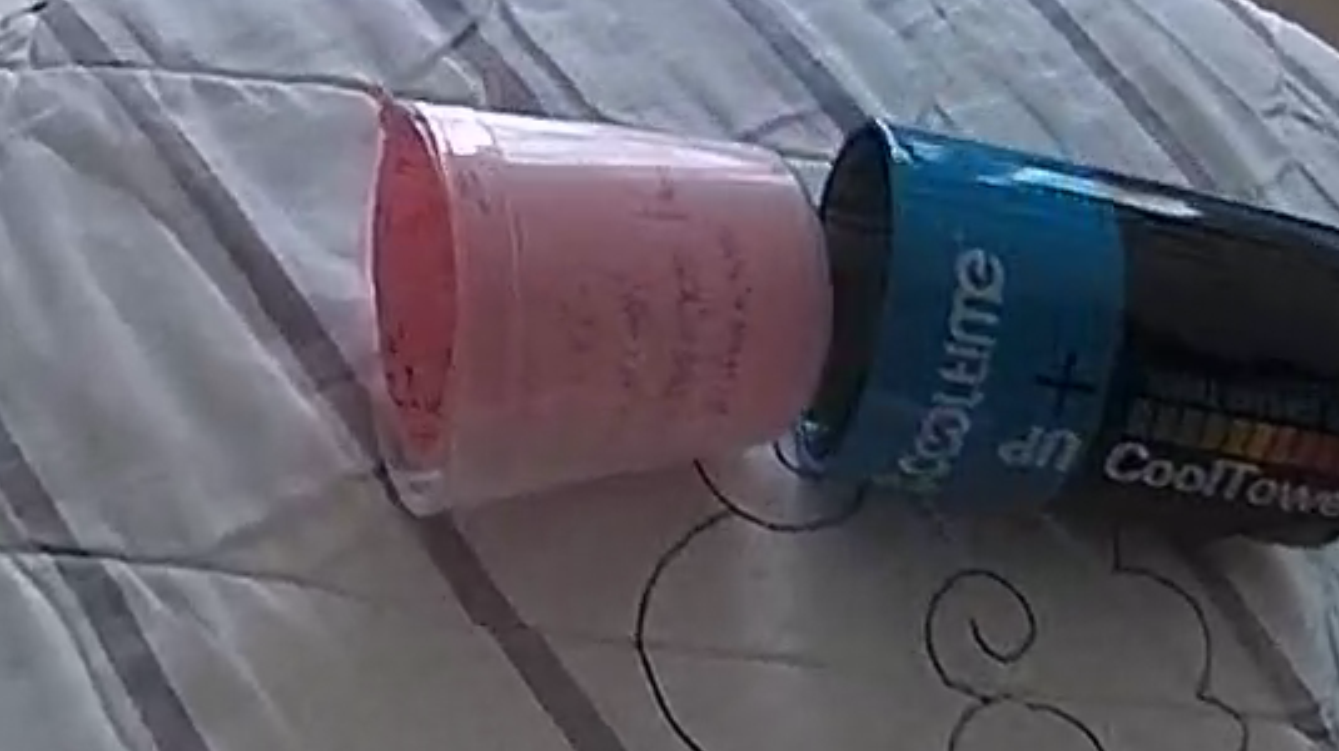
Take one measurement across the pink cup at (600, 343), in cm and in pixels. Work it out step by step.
Real size ≈ 5.7 cm
Edges: (600, 128), (600, 476)
Size in pixels = 476 - 128 = 348 px
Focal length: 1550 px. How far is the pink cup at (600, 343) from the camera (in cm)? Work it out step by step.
Distance from the camera = focal length × real size / size in pixels = 1550 × 5.7 / 348 = 25.4 cm
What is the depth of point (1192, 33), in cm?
34.1
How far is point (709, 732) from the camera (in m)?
0.272
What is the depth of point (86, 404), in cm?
28.2
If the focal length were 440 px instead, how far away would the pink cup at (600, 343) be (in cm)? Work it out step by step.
Distance from the camera = focal length × real size / size in pixels = 440 × 5.7 / 348 = 7.2 cm
